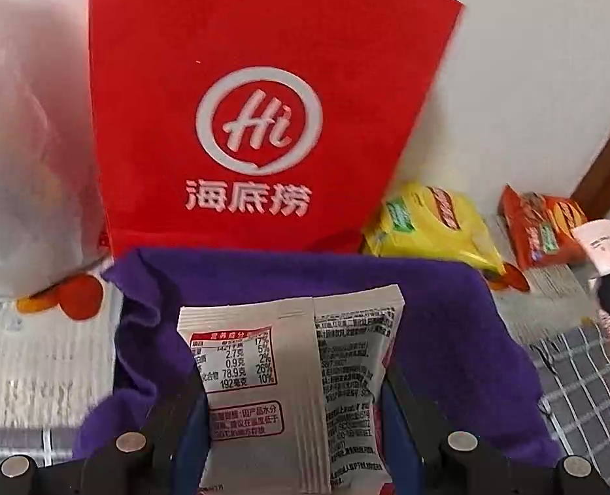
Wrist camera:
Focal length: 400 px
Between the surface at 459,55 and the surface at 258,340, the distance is 39.0 cm.
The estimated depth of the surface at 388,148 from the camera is 29.4 cm.
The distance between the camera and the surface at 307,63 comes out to 23.5 cm.
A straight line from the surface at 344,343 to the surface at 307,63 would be 19.3 cm long.
